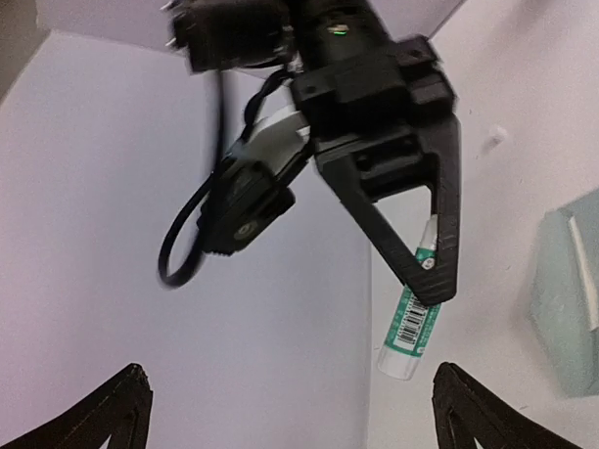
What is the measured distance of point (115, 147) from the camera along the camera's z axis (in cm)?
62.5

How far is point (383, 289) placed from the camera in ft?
2.087

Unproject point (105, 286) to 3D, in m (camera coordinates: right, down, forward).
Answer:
(-0.346, 0.112, 0.519)

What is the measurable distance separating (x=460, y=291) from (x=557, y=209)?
188 mm

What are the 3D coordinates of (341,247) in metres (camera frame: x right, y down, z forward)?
(0.091, 0.051, 0.722)

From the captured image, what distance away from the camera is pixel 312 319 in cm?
63.5

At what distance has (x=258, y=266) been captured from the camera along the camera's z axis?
64.1 centimetres

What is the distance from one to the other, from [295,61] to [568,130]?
1.140 feet

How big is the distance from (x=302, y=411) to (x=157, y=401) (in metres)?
0.263

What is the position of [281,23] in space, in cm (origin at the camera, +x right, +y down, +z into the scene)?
(-1.0, -11.4, 16.5)

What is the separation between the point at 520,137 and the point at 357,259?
0.437 metres

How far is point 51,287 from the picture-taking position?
47.7cm

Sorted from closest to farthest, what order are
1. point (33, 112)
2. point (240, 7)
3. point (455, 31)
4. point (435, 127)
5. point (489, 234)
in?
point (435, 127)
point (240, 7)
point (489, 234)
point (455, 31)
point (33, 112)

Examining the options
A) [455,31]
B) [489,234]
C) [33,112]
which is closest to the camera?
[489,234]

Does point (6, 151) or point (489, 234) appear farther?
point (6, 151)

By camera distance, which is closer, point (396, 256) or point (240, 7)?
point (396, 256)

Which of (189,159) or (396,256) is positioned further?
(189,159)

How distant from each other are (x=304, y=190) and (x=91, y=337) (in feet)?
1.756

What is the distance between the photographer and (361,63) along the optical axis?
12.2 centimetres

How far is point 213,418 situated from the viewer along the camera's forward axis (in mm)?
495

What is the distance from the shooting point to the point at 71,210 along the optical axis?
54.3cm

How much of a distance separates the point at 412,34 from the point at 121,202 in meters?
0.756

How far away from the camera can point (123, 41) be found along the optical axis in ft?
2.252
